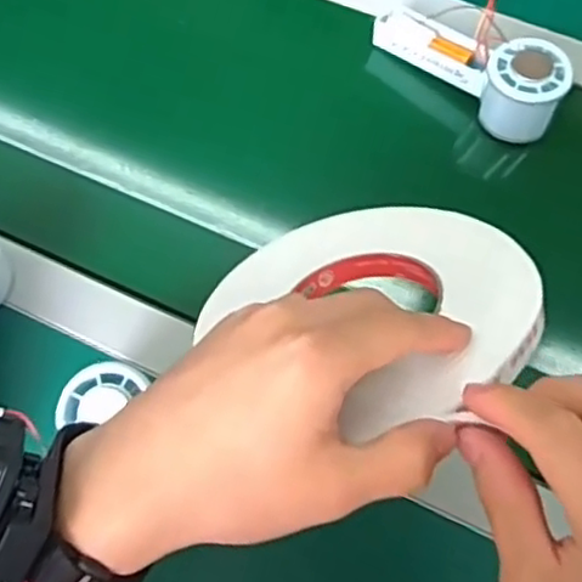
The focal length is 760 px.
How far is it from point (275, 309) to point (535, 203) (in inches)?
49.86

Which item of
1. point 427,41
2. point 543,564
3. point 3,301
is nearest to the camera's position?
point 543,564

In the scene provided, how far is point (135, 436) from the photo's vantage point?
0.951 feet

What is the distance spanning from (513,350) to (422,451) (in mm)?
71

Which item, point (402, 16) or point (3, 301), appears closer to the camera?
point (3, 301)

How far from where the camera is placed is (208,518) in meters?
0.28

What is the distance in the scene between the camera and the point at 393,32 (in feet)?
1.92

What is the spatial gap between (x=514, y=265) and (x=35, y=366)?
336mm

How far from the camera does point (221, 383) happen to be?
28.3cm

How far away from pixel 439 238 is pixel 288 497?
0.17 metres

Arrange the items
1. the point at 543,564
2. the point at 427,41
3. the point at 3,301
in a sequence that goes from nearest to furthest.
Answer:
the point at 543,564, the point at 3,301, the point at 427,41

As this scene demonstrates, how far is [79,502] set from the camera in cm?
28.6

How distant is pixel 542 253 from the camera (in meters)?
1.49

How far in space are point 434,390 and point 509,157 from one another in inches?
13.91

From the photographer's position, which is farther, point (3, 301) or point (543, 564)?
point (3, 301)

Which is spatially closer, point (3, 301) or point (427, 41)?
point (3, 301)

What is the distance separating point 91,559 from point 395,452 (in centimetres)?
11.5

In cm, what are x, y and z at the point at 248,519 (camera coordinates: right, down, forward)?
(-1.6, 8.0, 28.1)

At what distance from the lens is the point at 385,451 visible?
28.6 cm

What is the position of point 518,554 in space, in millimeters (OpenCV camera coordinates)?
(77, 89, 281)

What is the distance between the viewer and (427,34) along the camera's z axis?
580mm

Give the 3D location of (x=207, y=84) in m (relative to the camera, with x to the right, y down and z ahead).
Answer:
(-0.152, -0.375, 1.329)

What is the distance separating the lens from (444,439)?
299 mm
